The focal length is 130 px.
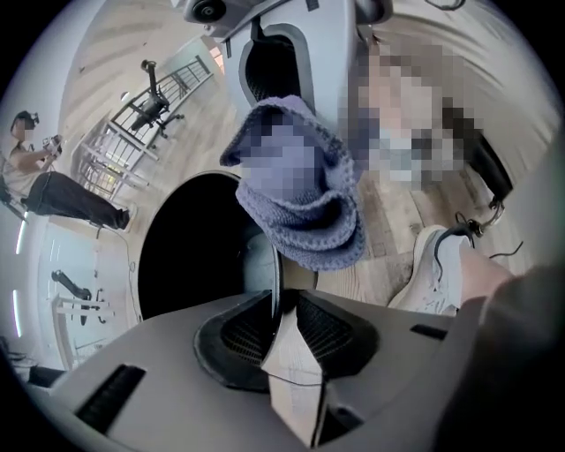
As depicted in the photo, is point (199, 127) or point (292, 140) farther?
point (199, 127)

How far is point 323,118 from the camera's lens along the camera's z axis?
0.066 meters

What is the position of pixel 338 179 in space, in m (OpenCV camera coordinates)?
(0.030, -0.026, 0.068)

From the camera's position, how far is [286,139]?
0.066m

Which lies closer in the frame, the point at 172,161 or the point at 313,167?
the point at 313,167

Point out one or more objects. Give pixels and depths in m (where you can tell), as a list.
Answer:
- cloth (322,238): 0.075 m
- pale shoe (433,269)
- trash bin (189,256): 0.182 m

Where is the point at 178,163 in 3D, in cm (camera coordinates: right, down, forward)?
(-73.4, -44.1, 74.4)

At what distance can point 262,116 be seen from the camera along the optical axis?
60 mm

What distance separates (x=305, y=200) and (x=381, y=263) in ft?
0.979

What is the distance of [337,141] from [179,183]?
88.0 centimetres

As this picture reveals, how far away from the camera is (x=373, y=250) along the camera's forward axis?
27.0 centimetres

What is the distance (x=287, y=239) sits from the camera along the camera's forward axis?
0.076 m

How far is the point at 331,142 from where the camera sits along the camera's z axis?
60 mm

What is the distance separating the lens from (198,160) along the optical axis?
642mm

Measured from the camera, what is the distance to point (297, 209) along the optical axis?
2.74 inches

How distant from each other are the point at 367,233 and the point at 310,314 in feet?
0.953

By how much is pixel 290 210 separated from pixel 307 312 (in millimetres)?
58

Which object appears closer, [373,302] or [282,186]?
[282,186]
